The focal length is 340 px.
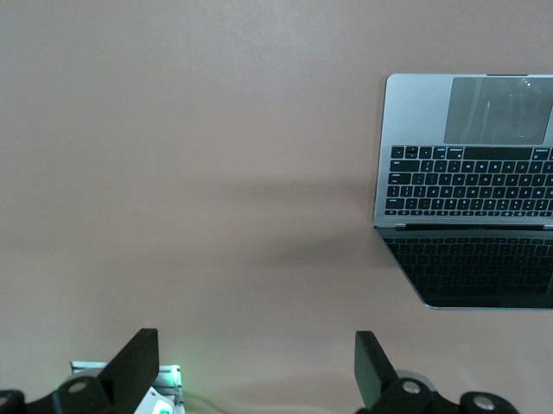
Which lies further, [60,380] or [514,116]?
[60,380]

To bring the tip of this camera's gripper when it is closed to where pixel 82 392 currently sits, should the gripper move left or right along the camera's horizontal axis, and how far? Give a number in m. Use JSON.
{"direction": "left", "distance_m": 0.049}

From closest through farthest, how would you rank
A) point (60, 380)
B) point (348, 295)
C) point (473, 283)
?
point (473, 283) → point (348, 295) → point (60, 380)

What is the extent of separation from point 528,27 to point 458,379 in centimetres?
55.3

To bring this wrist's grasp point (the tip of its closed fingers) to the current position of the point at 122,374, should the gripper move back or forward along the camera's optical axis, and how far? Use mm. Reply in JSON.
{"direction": "back", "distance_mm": 48}

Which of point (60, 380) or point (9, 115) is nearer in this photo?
point (9, 115)

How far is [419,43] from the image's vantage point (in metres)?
0.416

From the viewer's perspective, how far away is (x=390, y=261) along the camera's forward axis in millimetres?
516

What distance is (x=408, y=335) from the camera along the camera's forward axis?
22.00 inches

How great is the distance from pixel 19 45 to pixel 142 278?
354 millimetres

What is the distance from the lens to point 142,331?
0.473ft

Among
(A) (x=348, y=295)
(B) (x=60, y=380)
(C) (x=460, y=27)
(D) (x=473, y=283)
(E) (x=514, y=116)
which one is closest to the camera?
(D) (x=473, y=283)

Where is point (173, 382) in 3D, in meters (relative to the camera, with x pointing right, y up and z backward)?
(-0.191, -0.310, -0.599)

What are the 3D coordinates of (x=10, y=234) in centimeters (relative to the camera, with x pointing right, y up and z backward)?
(-41.2, -3.6, -51.0)

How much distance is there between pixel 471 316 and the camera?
1.786 ft

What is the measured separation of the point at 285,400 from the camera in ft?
1.997

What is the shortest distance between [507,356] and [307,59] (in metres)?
0.587

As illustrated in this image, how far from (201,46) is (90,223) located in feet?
1.004

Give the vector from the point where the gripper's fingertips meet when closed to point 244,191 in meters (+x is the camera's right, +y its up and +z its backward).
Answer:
(-0.039, 0.091, -0.317)

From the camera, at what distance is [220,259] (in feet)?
1.698

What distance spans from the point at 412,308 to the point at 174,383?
1.433 feet

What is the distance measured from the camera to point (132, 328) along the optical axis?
22.14 inches

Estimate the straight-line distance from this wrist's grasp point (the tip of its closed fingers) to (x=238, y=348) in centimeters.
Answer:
44.8

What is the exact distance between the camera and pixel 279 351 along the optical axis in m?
0.572

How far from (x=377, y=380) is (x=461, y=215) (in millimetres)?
438

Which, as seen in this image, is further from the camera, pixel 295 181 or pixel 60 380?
pixel 60 380

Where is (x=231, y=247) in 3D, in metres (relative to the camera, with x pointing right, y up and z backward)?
(-0.073, -0.057, -0.511)
